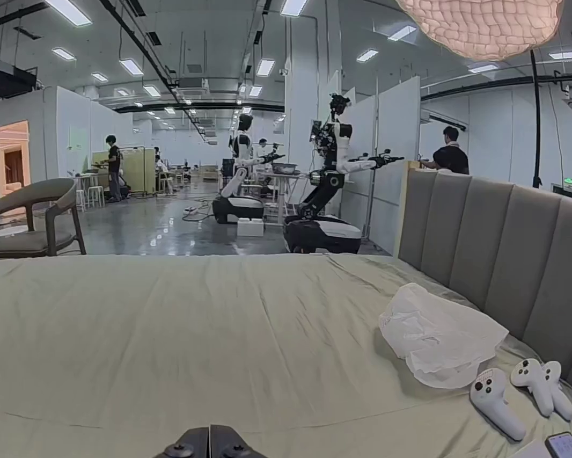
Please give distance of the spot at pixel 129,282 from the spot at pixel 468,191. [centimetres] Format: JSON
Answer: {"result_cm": 99.3}
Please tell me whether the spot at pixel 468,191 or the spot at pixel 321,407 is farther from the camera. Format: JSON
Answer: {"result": "spot at pixel 468,191"}
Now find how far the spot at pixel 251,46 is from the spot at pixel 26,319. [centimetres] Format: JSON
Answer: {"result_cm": 778.6}
